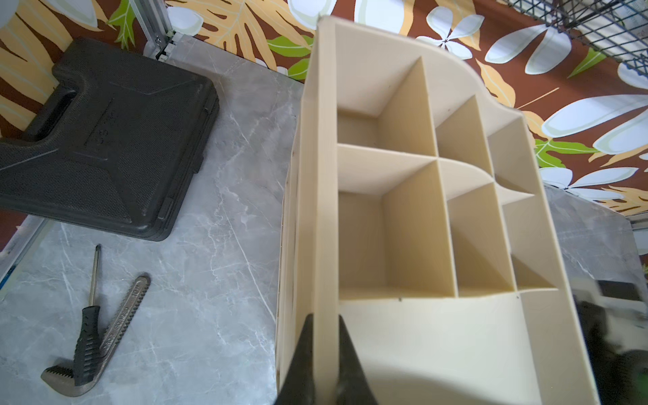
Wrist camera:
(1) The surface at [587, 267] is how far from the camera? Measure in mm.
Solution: 495mm.
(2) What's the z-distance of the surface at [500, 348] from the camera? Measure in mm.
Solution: 141mm.
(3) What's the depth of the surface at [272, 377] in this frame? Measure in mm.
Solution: 301mm.
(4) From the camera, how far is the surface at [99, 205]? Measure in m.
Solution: 0.257m.
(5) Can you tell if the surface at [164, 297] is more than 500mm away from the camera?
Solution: No.
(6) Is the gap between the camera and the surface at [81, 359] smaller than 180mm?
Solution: No.
